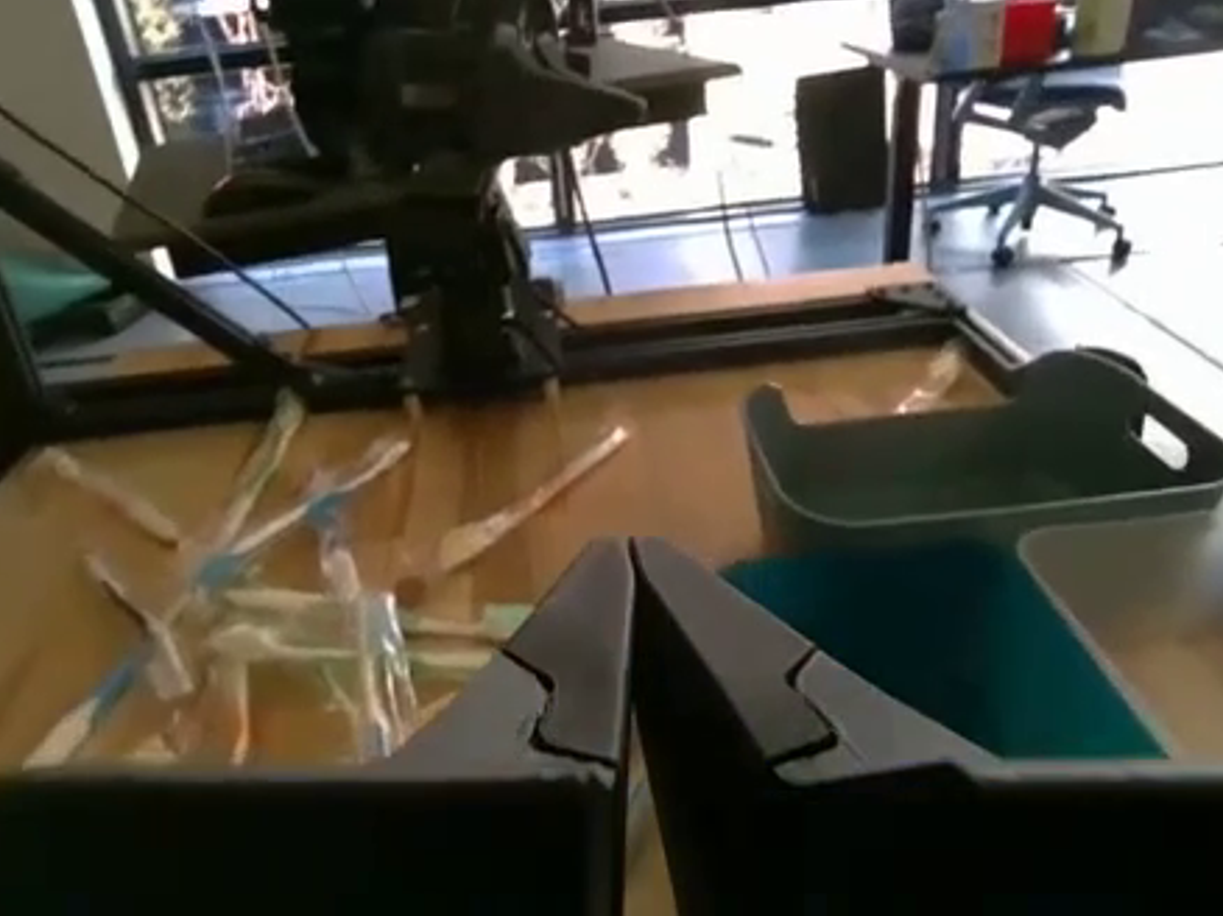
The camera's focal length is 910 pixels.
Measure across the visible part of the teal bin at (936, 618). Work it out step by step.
True size ~ 13.5 cm
Edges: (827, 554), (1161, 746)
Size in pixels = sqrt((1161 - 827)**2 + (746 - 554)**2) = 385 px
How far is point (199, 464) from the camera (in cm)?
64.7
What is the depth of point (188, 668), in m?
0.438
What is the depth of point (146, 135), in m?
3.520
